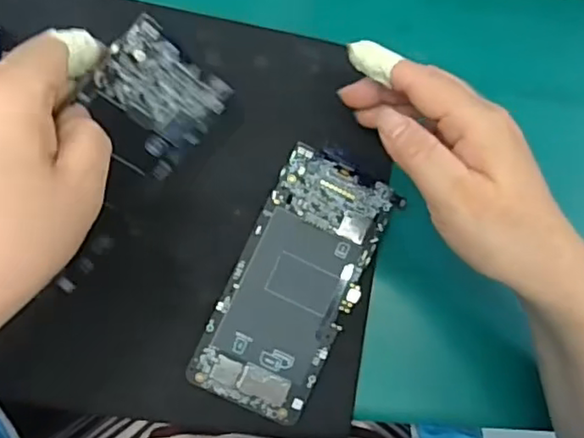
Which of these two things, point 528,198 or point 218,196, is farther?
point 218,196

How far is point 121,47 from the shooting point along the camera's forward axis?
11.52 inches

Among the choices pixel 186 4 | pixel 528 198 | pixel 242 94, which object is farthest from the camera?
pixel 186 4

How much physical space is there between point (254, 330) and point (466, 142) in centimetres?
16.7

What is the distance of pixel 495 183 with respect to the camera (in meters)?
0.28

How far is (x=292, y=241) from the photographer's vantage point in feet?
1.25

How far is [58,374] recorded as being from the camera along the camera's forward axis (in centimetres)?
35.3

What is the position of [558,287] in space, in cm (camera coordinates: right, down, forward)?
(12.4, 3.2, 29.2)

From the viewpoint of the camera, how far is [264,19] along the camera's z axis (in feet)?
2.44

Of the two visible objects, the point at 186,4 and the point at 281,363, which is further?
the point at 186,4

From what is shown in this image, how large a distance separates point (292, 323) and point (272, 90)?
0.479 feet

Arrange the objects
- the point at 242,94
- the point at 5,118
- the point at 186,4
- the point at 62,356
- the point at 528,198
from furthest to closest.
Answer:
the point at 186,4
the point at 242,94
the point at 62,356
the point at 528,198
the point at 5,118

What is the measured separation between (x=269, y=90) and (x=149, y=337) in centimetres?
16.9

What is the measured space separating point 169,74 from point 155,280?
12.8 centimetres

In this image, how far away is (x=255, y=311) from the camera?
376mm

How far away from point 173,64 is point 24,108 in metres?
0.09

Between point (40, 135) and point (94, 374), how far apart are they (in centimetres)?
16.8

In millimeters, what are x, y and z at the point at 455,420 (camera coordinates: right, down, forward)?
(117, 145, 451)

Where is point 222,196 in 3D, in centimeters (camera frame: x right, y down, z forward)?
(-4.3, -1.4, 38.6)

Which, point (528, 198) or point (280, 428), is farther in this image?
point (280, 428)

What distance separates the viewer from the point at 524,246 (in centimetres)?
28.6

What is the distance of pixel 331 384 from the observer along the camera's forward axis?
1.243ft

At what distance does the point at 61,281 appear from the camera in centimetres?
35.3
